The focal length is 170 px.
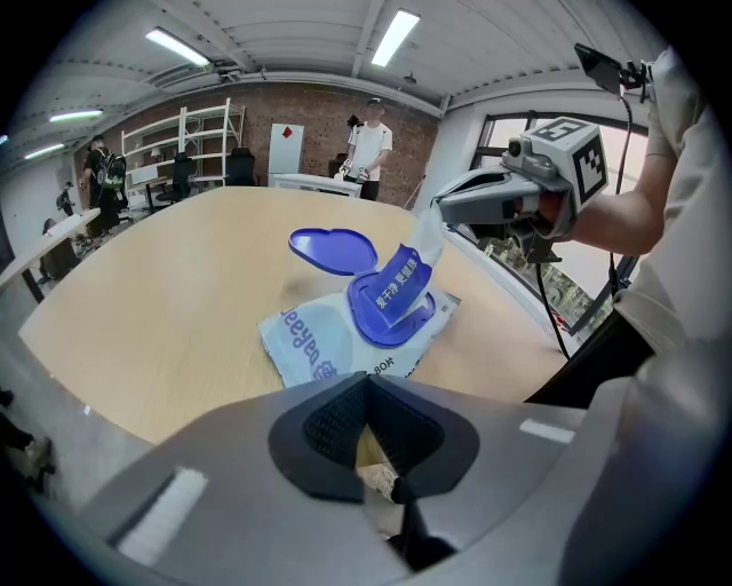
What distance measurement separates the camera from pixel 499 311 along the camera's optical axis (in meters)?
0.278

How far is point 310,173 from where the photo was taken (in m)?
3.109

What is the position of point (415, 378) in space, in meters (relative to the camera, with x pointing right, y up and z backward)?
(0.048, -0.084, -0.152)

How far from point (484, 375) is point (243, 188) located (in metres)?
1.102

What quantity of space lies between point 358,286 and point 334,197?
2.569 feet

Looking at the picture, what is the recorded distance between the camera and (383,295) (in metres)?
0.151

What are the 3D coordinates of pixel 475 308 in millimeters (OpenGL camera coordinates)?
(189, -30, -267)

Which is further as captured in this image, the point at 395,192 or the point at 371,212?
the point at 395,192

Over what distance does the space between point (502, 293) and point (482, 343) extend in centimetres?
23.1

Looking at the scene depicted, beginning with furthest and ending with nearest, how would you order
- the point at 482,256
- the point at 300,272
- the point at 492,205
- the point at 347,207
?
1. the point at 482,256
2. the point at 347,207
3. the point at 300,272
4. the point at 492,205

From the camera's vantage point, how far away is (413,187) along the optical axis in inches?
141.68

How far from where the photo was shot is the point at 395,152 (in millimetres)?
3075

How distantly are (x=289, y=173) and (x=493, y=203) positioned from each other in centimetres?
341.4

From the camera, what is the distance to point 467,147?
2180 millimetres

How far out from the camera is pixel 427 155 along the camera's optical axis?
10.307ft

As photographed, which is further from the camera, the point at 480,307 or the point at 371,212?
the point at 371,212

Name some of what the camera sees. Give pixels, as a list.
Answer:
- pack (315, 342)
- blue printed strip (399, 282)

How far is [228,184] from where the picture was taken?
233.9 centimetres
